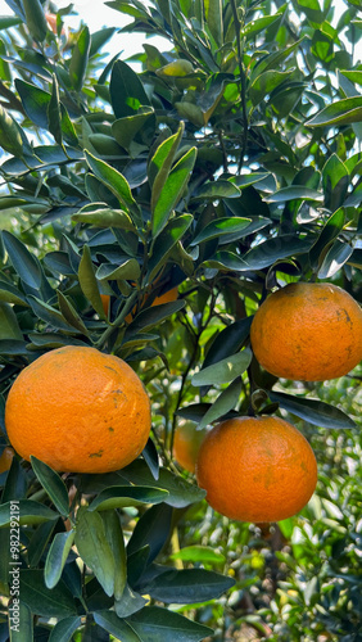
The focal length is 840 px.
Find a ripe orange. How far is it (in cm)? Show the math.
Pixel: (78, 411)
Edges: (7, 402), (149, 420)
Apparent span = sqrt((149 - 7)**2 + (420 - 402)**2) = 143 px
Actual span ~ 7.1 cm
Distance = focal length * actual span / apparent span = 840 * 7.1 / 143 = 41.7 cm
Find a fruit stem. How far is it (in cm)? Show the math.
Pixel: (117, 321)
Edges: (96, 348), (137, 293)
Apparent span = sqrt((137 - 96)**2 + (348 - 293)**2) = 69 px
Actual span ~ 3.6 cm
Distance = focal length * actual span / apparent span = 840 * 3.6 / 69 = 43.8 cm
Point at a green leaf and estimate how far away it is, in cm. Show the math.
Pixel: (188, 586)
Edges: (143, 588), (234, 583)
Apparent span = sqrt((234 - 143)**2 + (588 - 583)**2) = 91 px
Actual span ~ 5.1 cm
Distance = focal length * actual span / apparent span = 840 * 5.1 / 91 = 47.1 cm
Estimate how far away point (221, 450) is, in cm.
49.2
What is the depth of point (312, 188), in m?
0.484
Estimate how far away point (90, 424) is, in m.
0.408
